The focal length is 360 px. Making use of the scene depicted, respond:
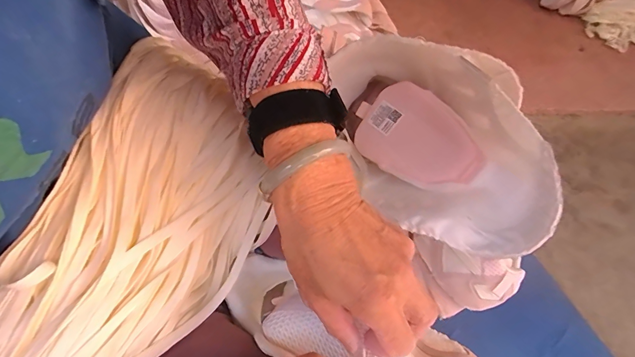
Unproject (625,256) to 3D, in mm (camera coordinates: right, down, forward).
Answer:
(628, 160, 734)

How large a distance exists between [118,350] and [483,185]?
27.9cm

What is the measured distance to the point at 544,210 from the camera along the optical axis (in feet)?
0.77

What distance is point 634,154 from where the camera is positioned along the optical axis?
878mm

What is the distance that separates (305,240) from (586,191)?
0.82 m

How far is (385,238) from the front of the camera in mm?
221

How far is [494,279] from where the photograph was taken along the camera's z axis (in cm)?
42.9

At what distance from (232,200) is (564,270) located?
69.8 centimetres

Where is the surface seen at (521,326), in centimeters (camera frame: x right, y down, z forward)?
(34.5, 25.1, 60.9)

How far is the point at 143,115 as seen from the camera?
282 millimetres

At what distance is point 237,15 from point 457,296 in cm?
41.6

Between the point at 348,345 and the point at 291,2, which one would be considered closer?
the point at 291,2

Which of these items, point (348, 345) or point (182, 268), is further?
point (182, 268)

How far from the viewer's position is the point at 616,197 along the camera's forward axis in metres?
0.80

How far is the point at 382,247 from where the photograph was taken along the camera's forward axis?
0.22m

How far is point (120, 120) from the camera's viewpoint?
274 millimetres

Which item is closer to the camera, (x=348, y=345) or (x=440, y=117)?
(x=348, y=345)

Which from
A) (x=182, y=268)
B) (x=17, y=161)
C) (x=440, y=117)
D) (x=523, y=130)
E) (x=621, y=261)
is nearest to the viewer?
(x=17, y=161)

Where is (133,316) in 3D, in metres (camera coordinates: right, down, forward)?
(-0.124, 0.093, 0.243)

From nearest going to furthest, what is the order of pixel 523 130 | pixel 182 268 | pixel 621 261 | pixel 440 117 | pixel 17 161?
pixel 17 161
pixel 523 130
pixel 182 268
pixel 440 117
pixel 621 261

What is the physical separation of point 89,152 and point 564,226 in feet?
2.75

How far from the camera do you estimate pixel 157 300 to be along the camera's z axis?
25.7 centimetres

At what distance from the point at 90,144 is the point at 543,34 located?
1.26m
